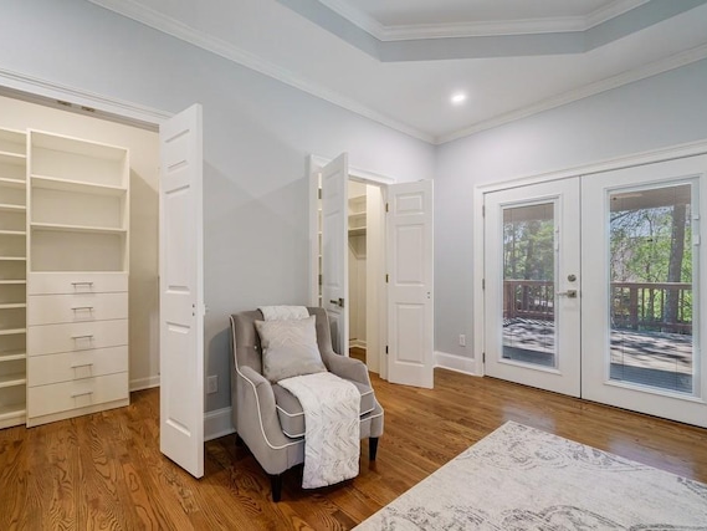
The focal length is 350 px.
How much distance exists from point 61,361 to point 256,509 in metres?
2.15

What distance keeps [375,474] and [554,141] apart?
336 cm

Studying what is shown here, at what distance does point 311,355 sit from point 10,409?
2444mm

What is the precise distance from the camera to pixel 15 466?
2.03m

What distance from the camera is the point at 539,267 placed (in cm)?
358

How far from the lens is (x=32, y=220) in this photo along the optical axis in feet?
9.28

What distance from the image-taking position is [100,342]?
287 cm

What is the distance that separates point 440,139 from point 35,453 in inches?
186

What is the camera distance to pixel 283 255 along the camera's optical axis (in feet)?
9.53

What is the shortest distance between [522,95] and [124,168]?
379 cm

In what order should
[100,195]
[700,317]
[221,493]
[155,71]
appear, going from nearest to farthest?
[221,493], [155,71], [700,317], [100,195]

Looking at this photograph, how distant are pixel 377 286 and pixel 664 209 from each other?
2568 mm

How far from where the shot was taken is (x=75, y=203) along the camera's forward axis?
3091 millimetres

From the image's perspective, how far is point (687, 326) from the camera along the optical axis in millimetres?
2789

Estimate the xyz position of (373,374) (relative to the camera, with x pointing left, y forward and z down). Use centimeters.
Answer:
(-22, 396, 125)

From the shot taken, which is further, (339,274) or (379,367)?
(379,367)

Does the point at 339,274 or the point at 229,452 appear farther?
the point at 339,274

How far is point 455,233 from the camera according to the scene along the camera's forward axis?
13.7 ft

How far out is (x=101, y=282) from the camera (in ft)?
9.47

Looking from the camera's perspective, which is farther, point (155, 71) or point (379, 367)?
point (379, 367)

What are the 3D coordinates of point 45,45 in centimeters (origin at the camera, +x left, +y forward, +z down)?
(173, 189, -124)

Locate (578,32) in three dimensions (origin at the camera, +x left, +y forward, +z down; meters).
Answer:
(-1.70, 2.70, -1.77)

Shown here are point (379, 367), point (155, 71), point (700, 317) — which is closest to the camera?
point (155, 71)
